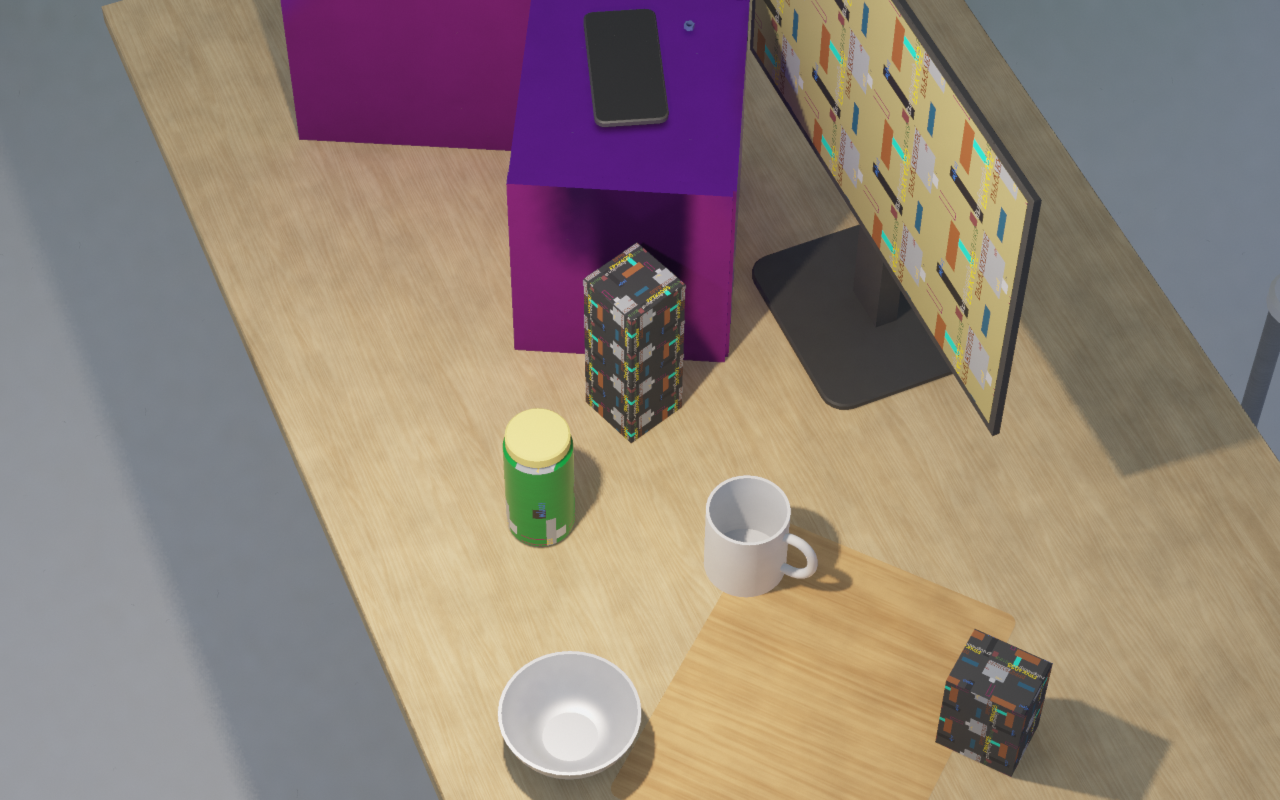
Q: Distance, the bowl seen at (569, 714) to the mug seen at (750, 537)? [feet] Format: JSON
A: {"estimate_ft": 0.9}
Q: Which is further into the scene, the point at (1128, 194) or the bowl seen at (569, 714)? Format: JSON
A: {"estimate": "point at (1128, 194)"}
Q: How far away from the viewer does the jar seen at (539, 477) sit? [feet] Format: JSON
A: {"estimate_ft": 9.1}
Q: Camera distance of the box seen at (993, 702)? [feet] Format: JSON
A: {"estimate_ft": 8.6}
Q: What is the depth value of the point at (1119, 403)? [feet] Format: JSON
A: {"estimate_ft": 9.8}
